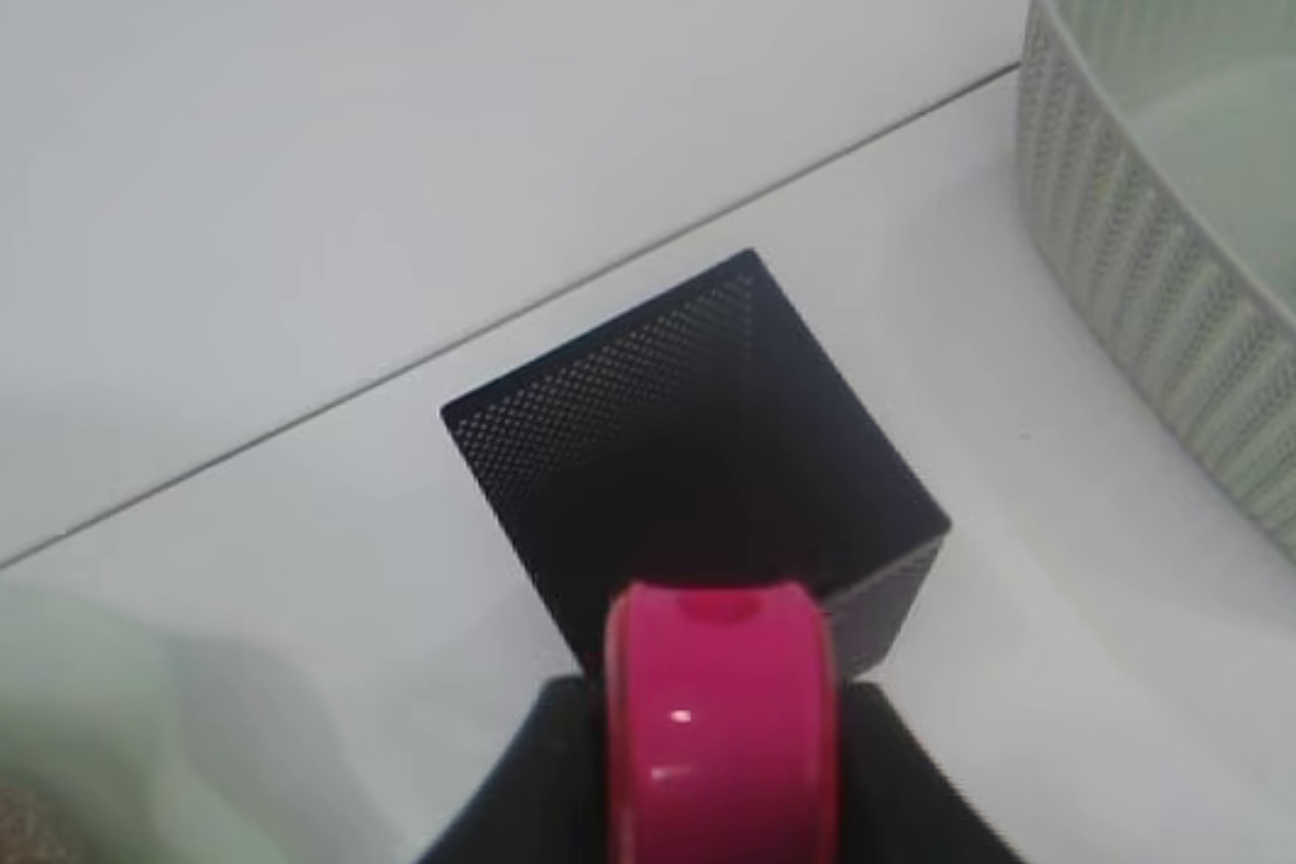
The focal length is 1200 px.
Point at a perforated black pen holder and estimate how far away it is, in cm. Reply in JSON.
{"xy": [706, 450], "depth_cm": 23.1}
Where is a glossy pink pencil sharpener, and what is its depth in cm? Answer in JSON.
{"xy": [721, 850], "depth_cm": 9.8}
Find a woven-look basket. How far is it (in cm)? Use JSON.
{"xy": [1180, 277], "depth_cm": 27.5}
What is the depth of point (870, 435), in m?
0.224
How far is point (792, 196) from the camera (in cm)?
37.3
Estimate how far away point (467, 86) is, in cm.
39.3
